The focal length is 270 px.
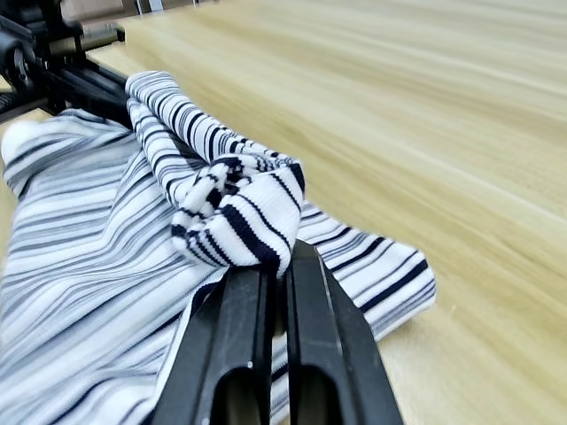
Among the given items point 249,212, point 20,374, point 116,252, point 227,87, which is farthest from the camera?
point 227,87

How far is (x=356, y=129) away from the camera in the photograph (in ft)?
0.788

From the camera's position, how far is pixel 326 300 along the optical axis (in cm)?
6.2

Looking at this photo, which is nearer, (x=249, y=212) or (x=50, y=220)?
(x=249, y=212)

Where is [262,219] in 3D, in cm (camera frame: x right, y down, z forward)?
(-0.5, -0.2, 7.0)

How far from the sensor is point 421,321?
0.126m

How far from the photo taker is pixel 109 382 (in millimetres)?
106

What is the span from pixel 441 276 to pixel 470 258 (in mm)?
22

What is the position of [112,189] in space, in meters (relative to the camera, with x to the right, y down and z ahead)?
(-0.118, -0.026, 0.185)

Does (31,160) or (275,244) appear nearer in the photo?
(275,244)

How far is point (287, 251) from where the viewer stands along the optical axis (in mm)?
71

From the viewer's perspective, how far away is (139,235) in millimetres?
158

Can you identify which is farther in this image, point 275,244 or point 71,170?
point 71,170

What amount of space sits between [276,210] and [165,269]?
0.094 metres

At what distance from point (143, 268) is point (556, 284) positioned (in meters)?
0.212

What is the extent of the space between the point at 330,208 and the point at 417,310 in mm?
81

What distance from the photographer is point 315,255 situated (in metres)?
0.073

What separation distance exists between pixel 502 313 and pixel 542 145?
0.586ft

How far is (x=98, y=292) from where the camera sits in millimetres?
135

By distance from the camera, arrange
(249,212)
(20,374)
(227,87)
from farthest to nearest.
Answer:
(227,87) > (20,374) > (249,212)

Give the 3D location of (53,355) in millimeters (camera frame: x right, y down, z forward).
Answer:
(-99, 55, 115)

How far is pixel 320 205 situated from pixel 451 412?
0.400ft

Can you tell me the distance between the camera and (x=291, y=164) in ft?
0.282
